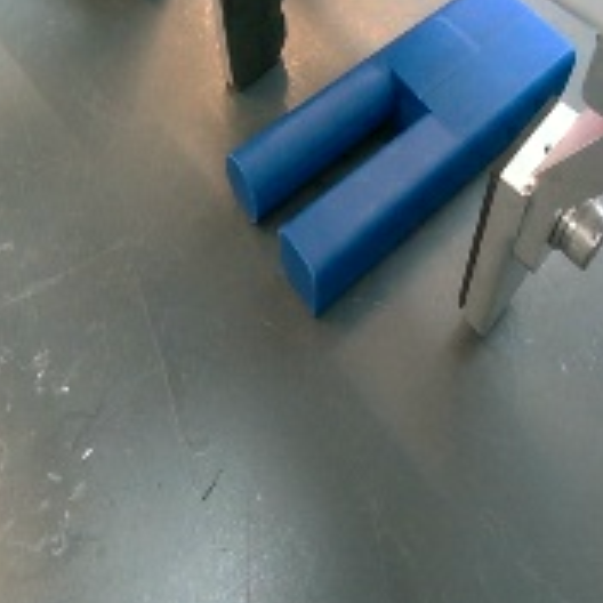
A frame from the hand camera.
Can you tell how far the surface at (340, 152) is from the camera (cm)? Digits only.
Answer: 14.8
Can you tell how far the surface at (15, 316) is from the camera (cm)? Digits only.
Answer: 13.5
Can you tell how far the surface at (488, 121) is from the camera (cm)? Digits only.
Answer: 14.0
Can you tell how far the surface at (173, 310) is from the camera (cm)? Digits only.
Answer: 13.6
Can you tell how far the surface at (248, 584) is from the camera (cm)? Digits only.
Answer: 11.1
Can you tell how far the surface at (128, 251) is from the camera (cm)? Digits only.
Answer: 14.3
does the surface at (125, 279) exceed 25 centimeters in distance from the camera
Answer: No.
